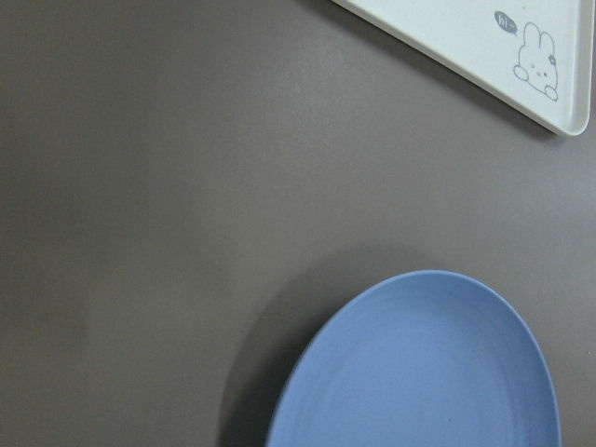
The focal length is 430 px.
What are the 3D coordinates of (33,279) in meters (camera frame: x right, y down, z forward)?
(-0.116, 0.024, 0.189)

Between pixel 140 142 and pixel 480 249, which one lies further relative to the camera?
pixel 480 249

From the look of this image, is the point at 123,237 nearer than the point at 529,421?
Yes

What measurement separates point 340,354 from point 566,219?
248 mm

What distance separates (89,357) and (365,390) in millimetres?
150

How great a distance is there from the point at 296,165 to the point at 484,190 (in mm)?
157

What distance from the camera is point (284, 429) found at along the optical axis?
21.7cm

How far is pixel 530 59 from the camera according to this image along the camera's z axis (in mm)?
361

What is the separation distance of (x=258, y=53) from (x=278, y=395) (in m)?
0.19

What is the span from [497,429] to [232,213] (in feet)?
0.77

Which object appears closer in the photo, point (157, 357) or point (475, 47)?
point (157, 357)

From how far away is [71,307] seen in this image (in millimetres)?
194

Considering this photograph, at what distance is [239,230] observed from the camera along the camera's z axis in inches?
9.21

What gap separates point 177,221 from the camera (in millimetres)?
219

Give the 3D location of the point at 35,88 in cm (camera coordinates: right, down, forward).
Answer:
(-12.1, -6.4, 19.8)

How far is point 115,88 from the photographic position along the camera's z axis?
0.21 metres

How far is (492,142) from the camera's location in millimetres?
334

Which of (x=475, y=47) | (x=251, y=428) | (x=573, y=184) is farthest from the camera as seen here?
(x=573, y=184)

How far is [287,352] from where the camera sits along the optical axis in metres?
0.24

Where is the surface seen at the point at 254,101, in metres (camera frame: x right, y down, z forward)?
(-0.025, -0.071, 0.247)

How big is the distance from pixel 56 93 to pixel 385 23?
0.21 meters

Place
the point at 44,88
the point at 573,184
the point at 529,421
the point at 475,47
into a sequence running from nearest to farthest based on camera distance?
the point at 44,88 < the point at 529,421 < the point at 475,47 < the point at 573,184

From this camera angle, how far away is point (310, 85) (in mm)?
265
